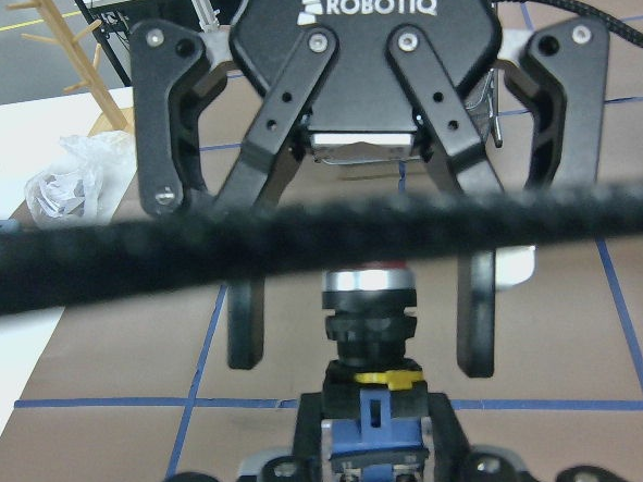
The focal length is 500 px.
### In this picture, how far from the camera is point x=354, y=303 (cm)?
14.5

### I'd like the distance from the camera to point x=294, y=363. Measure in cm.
58.2

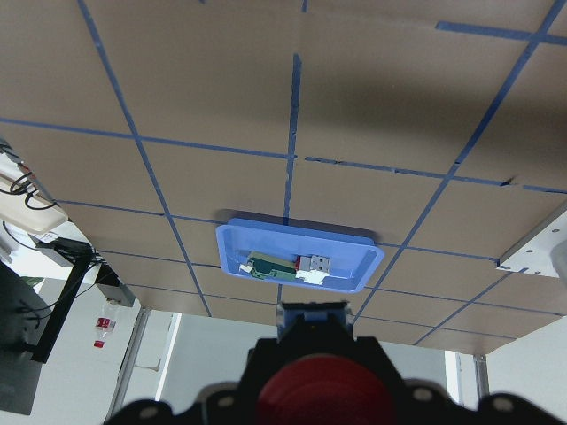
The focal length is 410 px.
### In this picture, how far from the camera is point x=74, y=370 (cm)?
214.5

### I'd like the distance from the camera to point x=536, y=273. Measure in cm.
82.8

